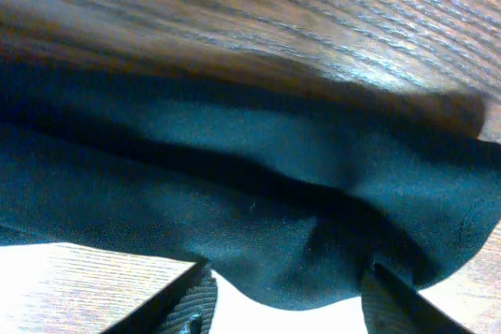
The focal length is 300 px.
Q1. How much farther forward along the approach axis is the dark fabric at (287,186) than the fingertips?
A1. 0.9 cm more.

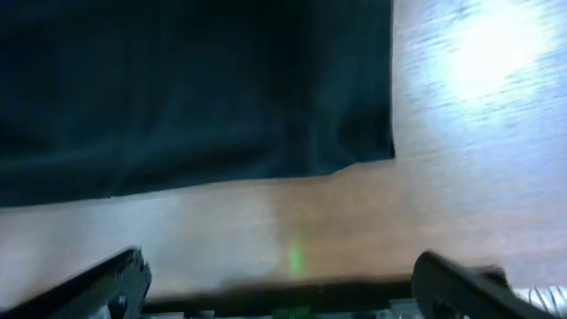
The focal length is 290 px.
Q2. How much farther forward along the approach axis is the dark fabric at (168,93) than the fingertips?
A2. 5.8 cm more.

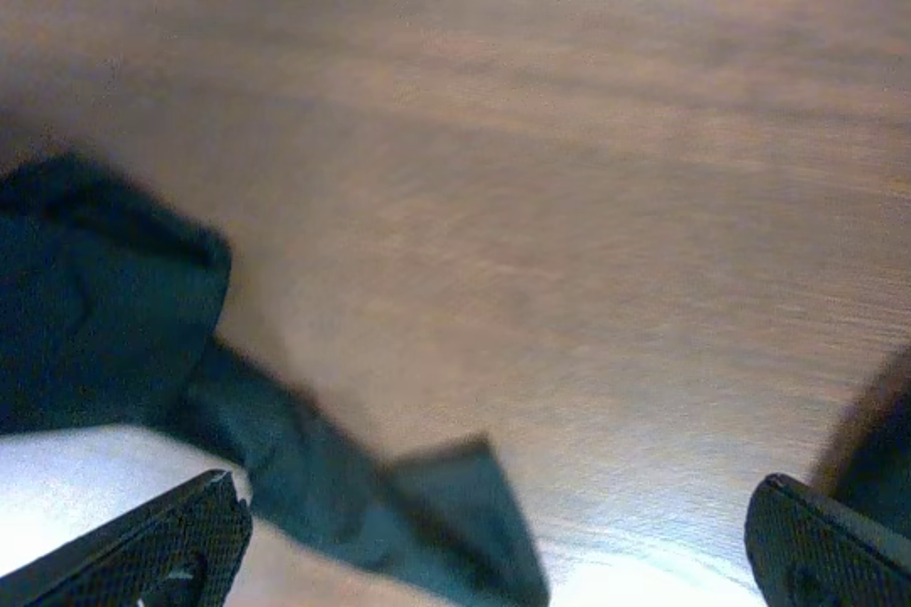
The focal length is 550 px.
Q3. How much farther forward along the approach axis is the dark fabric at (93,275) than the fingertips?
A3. 25.9 cm more.

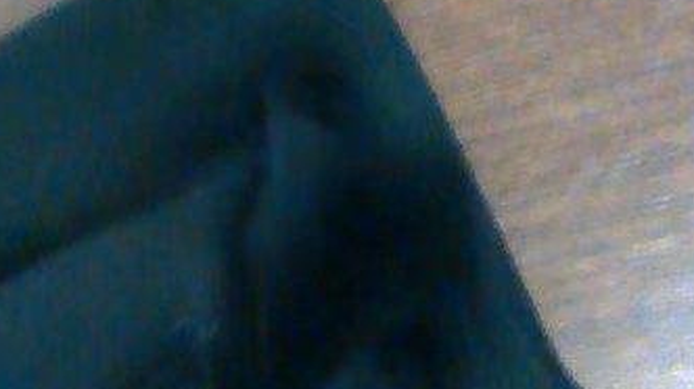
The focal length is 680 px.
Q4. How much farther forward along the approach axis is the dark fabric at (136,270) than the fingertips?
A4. 6.5 cm more.

